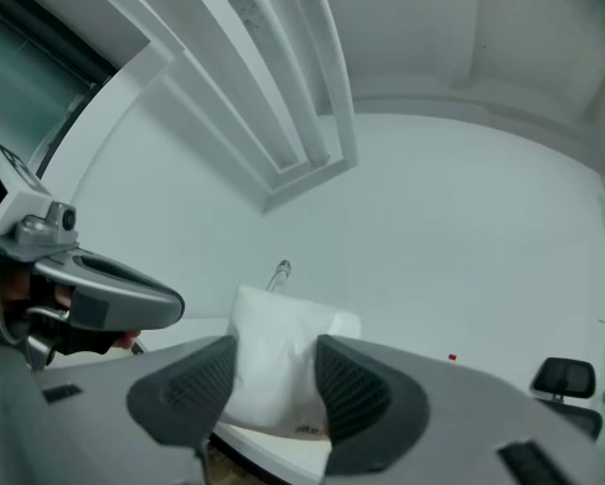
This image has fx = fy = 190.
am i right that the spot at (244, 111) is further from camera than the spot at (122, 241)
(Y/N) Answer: Y.
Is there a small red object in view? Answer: Yes, there is.
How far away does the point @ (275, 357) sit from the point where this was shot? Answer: 10 centimetres from the camera.
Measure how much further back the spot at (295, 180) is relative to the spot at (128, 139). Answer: The spot at (295, 180) sits 77 centimetres further back.
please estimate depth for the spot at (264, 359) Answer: 10 centimetres from the camera.
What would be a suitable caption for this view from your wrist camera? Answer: A gripper with dark, textured pads holds a soft-looking white item in a pale room.
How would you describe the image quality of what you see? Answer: The picture is rather soft and washed out, with a cool greenish tint and wide-angle distortion.
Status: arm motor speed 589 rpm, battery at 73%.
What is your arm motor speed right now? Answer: 589 rpm
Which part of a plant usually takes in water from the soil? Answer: The roots
